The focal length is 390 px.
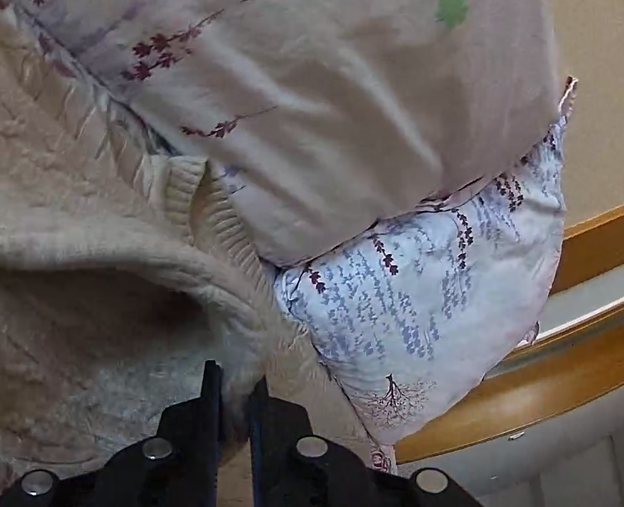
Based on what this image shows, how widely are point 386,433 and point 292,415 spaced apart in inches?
18.29

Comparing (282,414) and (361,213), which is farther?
(361,213)

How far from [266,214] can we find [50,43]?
17.2 cm

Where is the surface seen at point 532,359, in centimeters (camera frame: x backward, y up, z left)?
(-163.6, -48.1, -110.5)

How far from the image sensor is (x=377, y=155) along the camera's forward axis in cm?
24.9

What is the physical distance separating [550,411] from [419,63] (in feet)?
6.030

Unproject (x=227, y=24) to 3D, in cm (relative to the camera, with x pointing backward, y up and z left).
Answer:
(-14.8, 10.2, 3.3)

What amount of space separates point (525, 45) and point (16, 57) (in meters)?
0.290

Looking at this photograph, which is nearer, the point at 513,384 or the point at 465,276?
the point at 465,276

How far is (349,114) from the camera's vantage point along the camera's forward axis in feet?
0.685

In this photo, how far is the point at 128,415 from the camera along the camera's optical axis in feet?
0.346

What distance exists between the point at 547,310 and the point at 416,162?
63.0 cm

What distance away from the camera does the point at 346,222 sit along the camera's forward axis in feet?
0.985

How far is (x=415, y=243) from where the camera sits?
34.7cm

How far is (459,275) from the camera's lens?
382 millimetres

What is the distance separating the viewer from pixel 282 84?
7.14 inches

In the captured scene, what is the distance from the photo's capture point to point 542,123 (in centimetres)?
29.1

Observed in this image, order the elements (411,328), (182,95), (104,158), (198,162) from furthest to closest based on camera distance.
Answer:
(411,328), (198,162), (182,95), (104,158)

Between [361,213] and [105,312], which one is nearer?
[105,312]

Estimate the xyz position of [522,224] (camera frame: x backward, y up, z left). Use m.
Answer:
(-0.401, 0.036, -0.245)

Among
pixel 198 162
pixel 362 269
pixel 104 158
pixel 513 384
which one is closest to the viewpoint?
pixel 104 158

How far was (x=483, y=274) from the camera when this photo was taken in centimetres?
40.5
